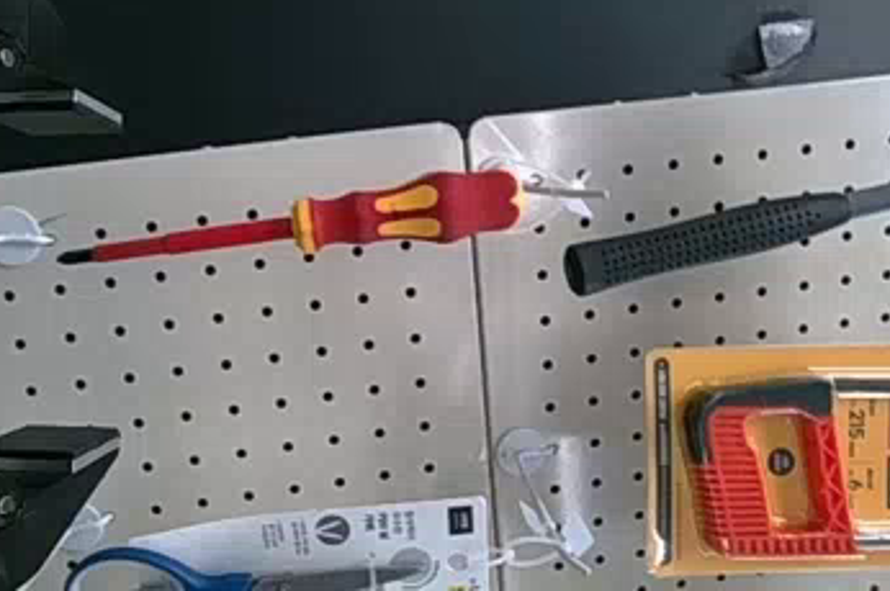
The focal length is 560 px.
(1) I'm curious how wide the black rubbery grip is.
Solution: 2.1 centimetres, roughly.
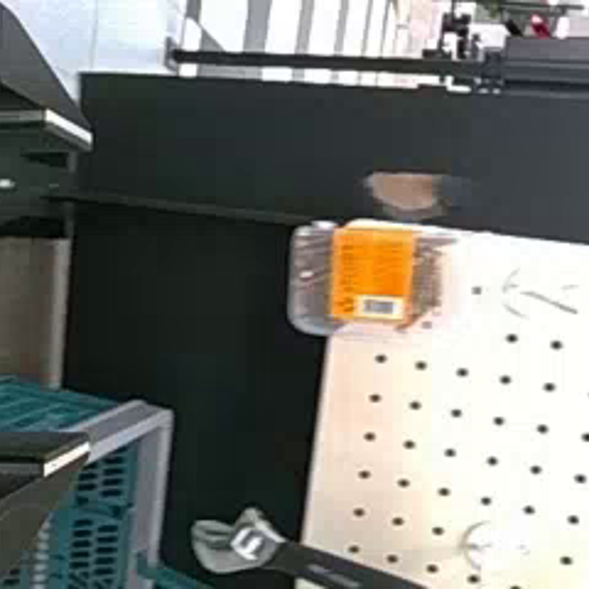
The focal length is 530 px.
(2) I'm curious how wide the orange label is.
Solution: 4.3 centimetres, roughly.
